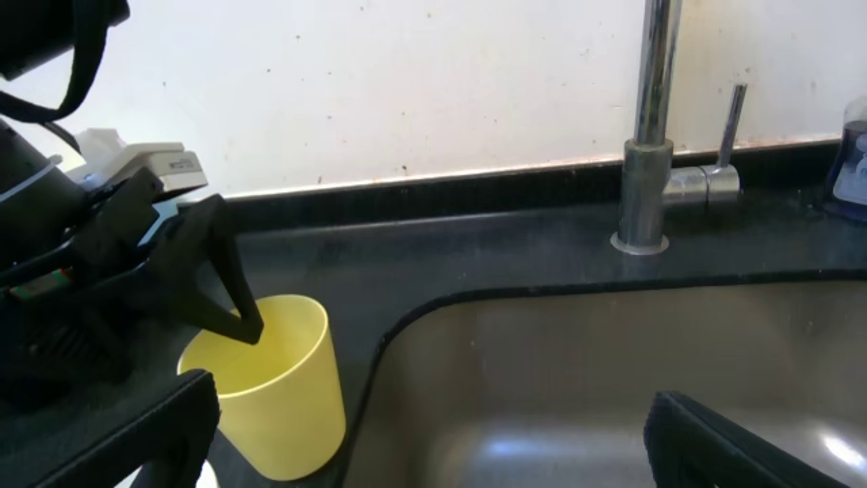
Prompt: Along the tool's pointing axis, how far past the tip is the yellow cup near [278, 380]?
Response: 0.084 meters

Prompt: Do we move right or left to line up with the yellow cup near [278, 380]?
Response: left

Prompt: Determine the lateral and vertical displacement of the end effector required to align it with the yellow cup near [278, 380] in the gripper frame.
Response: 0.074 meters left, then 0.078 meters down

